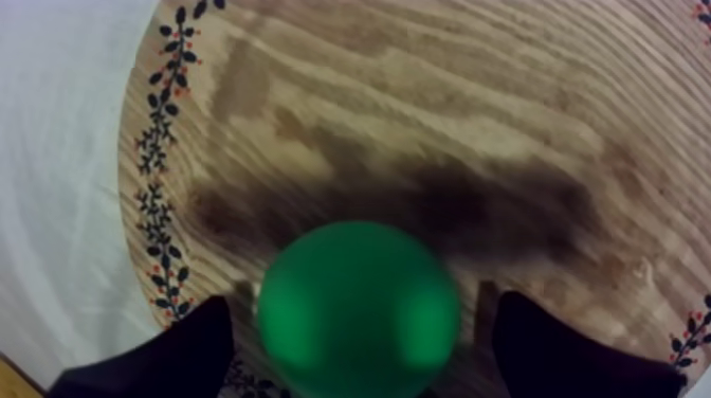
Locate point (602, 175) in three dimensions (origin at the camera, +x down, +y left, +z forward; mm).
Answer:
(-12, -104, 150)

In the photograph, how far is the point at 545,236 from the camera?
0.159 m

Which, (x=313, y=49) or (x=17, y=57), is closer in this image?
(x=313, y=49)

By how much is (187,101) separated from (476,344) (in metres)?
0.174

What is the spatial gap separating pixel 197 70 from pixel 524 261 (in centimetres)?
17.1

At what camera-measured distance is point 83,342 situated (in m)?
0.226

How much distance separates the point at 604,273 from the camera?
0.155 metres

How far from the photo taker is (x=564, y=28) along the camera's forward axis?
14.4 centimetres

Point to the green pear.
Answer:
(358, 313)

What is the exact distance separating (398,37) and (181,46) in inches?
4.11

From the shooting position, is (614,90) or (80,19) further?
(80,19)

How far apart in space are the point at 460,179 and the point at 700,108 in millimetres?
121

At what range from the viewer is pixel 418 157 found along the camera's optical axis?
0.544 feet

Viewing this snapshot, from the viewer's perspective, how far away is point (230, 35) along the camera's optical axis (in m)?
0.172

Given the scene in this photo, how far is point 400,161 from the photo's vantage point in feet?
0.547

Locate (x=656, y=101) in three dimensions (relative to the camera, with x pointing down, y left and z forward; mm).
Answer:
(-44, -131, 138)

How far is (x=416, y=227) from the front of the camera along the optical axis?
168 millimetres
